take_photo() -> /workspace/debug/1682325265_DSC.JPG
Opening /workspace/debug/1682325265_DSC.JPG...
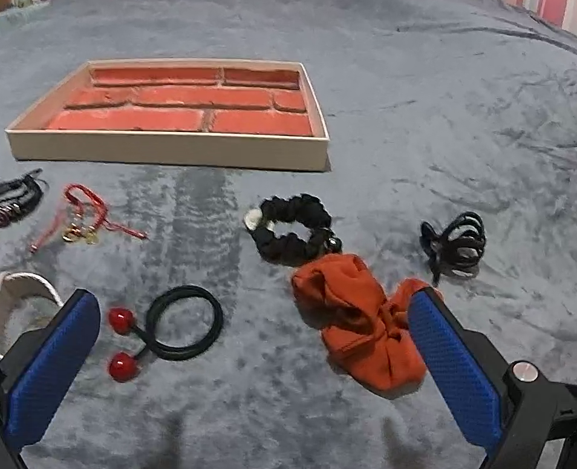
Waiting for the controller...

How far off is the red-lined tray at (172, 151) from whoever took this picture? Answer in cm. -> 32.7cm
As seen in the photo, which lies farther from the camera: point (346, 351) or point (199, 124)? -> Point (199, 124)
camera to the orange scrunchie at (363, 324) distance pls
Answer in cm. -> 18.5cm
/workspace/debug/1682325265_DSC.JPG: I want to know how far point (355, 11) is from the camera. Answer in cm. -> 106.2cm
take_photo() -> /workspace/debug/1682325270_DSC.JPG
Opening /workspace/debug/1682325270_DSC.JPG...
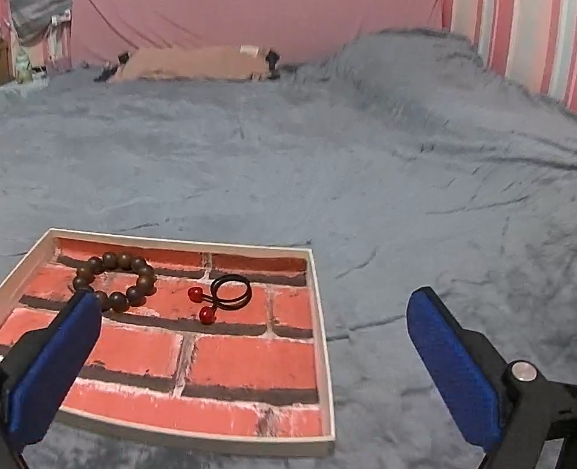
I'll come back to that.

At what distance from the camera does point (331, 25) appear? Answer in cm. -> 165.5cm
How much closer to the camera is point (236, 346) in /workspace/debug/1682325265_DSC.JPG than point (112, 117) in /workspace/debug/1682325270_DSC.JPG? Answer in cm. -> 71.2cm
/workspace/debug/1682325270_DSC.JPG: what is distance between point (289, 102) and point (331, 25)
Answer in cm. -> 83.5cm
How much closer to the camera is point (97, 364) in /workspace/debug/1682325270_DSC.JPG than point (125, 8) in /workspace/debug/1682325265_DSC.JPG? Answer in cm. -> 66.4cm
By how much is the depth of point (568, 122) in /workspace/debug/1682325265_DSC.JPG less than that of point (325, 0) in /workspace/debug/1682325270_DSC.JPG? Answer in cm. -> 121.1cm
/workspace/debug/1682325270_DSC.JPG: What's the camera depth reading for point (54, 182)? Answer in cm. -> 58.0cm
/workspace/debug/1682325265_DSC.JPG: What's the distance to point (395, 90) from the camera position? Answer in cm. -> 53.5cm
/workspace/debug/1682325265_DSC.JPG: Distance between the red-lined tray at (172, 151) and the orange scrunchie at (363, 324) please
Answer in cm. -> 23.6cm
